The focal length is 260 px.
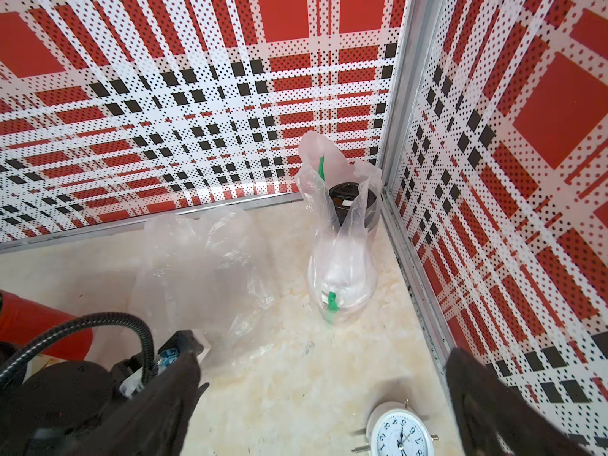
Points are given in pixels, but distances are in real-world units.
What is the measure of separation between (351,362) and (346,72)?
1.536 ft

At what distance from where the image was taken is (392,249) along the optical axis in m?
0.525

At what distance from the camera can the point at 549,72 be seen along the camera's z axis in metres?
0.222

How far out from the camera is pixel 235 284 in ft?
1.709

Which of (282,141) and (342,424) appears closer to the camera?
(342,424)

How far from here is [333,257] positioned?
0.966 feet

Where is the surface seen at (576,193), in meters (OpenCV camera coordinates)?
(0.247, -0.029, 0.217)

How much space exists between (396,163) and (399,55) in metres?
0.213

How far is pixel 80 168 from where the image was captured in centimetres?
53.9

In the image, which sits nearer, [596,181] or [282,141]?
[596,181]

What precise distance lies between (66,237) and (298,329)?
0.598 metres

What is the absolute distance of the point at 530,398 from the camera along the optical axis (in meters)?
0.311

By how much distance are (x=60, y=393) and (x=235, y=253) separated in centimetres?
35.3

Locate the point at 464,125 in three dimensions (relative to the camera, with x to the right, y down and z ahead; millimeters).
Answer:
(227, -135, 347)

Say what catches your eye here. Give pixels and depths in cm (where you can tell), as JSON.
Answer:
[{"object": "white-lidded cup", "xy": [344, 285], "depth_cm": 28.3}, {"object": "black-lidded cup", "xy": [349, 201]}, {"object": "empty plastic carrier bag", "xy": [202, 268], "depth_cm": 54.7}]

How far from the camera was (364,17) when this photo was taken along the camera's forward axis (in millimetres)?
380

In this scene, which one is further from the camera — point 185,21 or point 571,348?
point 185,21

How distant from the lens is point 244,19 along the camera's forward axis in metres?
0.368
